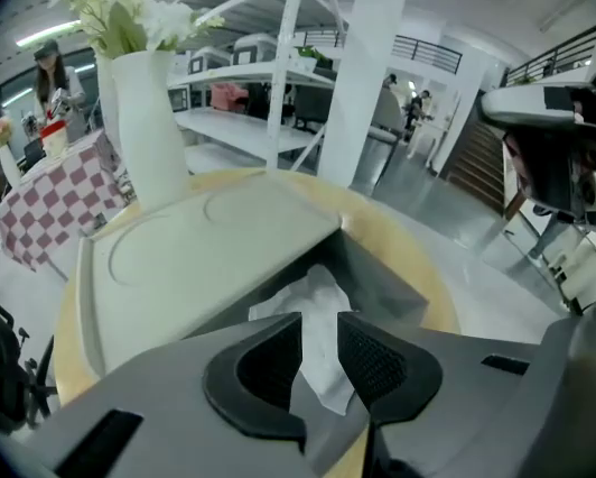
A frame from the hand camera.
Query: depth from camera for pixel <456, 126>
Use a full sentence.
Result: Looking through the camera, pixel <456, 126> is about 158 centimeters away.
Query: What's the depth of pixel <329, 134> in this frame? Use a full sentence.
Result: Pixel <329, 134> appears at a camera distance of 99 centimeters.
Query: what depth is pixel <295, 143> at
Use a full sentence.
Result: Along the camera's viewing axis, pixel <295, 143> is 101 centimeters out.
